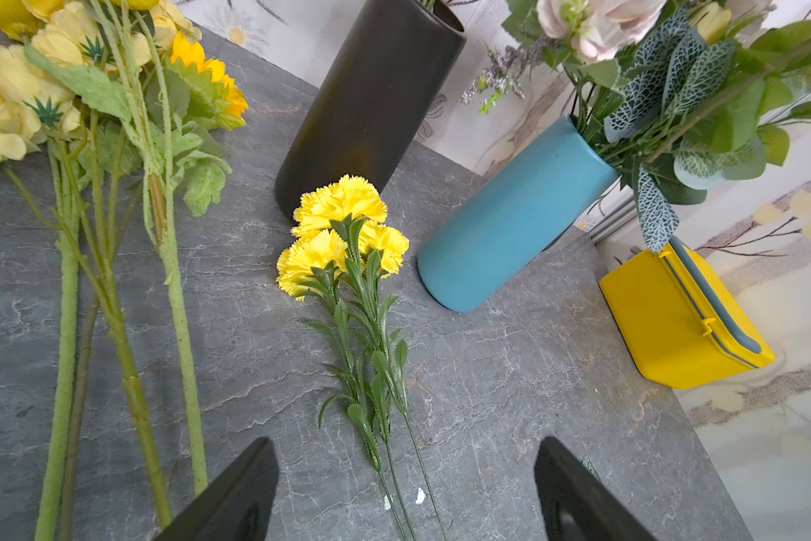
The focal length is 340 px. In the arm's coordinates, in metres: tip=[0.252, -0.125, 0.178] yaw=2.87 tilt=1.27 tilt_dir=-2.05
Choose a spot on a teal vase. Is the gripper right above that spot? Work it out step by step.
Teal vase: at (540, 193)
Spot straight below the gripper: (246, 526)
Error right in the picture ≈ 0.140 m
Error up in the picture ≈ 0.211 m
Picture right, in the arm's axes = (cos(yaw), sin(yaw)) = (cos(2.87), sin(2.87)) = (-0.963, 0.268)
Picture up, in the arm's axes = (-sin(yaw), cos(yaw)) = (-0.268, -0.963)
Move = error right * picture right + error up * picture up = 0.140 * (-0.963, 0.268) + 0.211 * (-0.268, -0.963) = (-0.191, -0.166) m
Target = tip + move = (0.252, -0.125) + (-0.191, -0.166) = (0.061, -0.291) m
Distance to move = sqrt((-0.191)^2 + (-0.166)^2) = 0.253 m
Lined up (within 0.02 m)? 0.253 >= 0.02, so no
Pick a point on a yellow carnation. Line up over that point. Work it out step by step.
Yellow carnation: at (349, 197)
Spot straight below the gripper: (246, 526)
Error right in the picture ≈ -0.002 m
Error up in the picture ≈ 0.184 m
Picture right, in the arm's axes = (cos(yaw), sin(yaw)) = (cos(2.87), sin(2.87)) = (-0.963, 0.268)
Picture up, in the arm's axes = (-sin(yaw), cos(yaw)) = (-0.268, -0.963)
Move = error right * picture right + error up * picture up = -0.002 * (-0.963, 0.268) + 0.184 * (-0.268, -0.963) = (-0.047, -0.178) m
Target = tip + move = (0.252, -0.125) + (-0.047, -0.178) = (0.205, -0.303) m
Distance to move = sqrt((-0.047)^2 + (-0.178)^2) = 0.184 m
Lined up before the move (within 0.02 m)? 0.184 >= 0.02, so no
